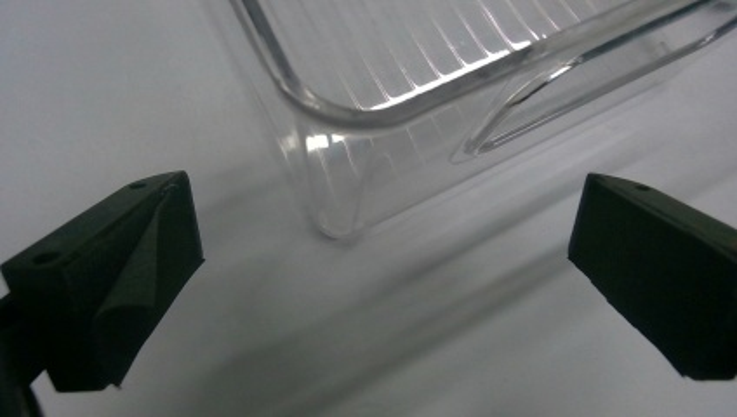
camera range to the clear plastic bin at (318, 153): 122 mm
